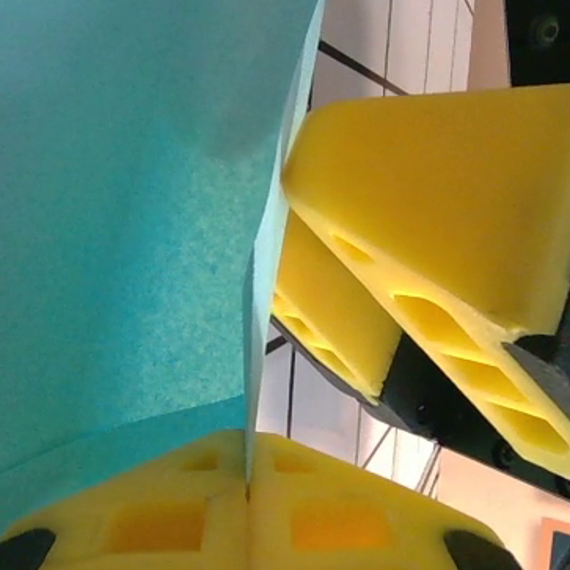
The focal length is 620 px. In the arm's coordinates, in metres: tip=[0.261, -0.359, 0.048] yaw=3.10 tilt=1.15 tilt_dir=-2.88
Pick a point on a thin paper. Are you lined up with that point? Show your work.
Thin paper: at (91, 171)
Where the gripper would land if lowered straight down: (45, 413)
Error right in the image: about 0.015 m
Error up in the image: about 0.042 m
Image right, in the arm's axes = (cos(yaw), sin(yaw)) = (cos(3.10), sin(3.10)) = (-0.999, 0.042)
Image up, in the arm's axes = (-sin(yaw), cos(yaw)) = (-0.042, -0.999)
Move = error right * image right + error up * image up = 0.015 * (-0.999, 0.042) + 0.042 * (-0.042, -0.999) = (-0.017, -0.041) m
Goal = tip + move = (0.261, -0.359) + (-0.017, -0.041) = (0.244, -0.400) m
Distance to move = sqrt((-0.017)^2 + (-0.041)^2) = 0.044 m
Lined up (within 0.02 m)? 0.044 >= 0.02, so no
